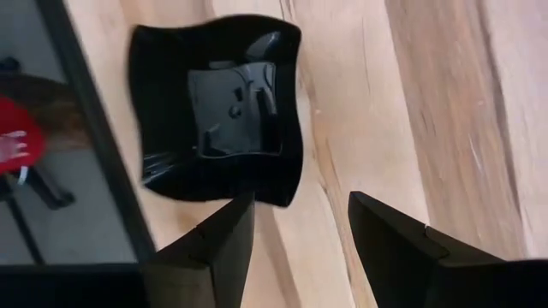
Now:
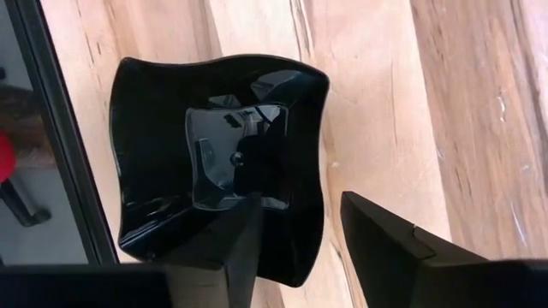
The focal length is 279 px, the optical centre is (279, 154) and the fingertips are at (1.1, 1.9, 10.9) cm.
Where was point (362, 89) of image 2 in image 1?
[338, 44]
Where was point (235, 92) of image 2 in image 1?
[228, 52]
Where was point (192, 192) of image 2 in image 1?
[197, 146]
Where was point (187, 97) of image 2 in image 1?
[188, 59]
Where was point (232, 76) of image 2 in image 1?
[225, 37]
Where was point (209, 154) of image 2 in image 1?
[210, 111]
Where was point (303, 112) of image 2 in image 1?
[283, 66]
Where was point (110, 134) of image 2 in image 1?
[129, 97]
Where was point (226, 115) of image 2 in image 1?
[221, 74]
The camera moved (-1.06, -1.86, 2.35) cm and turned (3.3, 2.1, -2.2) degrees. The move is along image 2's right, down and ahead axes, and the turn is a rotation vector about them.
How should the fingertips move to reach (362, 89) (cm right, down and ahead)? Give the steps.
Same point in image 1: (338, 44)
Lens distortion: small
Corrected for the turn = (338, 44) rotated by (-3.3, -2.1, 2.2) degrees = (330, 65)
Disparity in x = 330 - 362 = -32 px
Pixels from centre = 330 - 279 = 51 px
Depth = (focal length × move right - pixels from centre × move ahead) / disparity = (279 × (-1.06) - 51 × 2.35) / (-32) = (-295.74 - 119.85) / (-32) = -415.59 / (-32) = 13.0 cm
Right of the camera = (x - centre x) × depth / focal length = (362 - 279) × 13.0 / 279 = 3.9 cm
Down from the camera = (y - centre y) × depth / focal length = (89 - 154) × 13.0 / 279 = -3.0 cm
From the fingertips = (right, down, depth) - fingertips = (3.9, -3.0, 13.0) - (1.1, 1.9, 10.9) = (2.8, -4.9, 2.1) cm
Would closing now pinch that exact spot? no
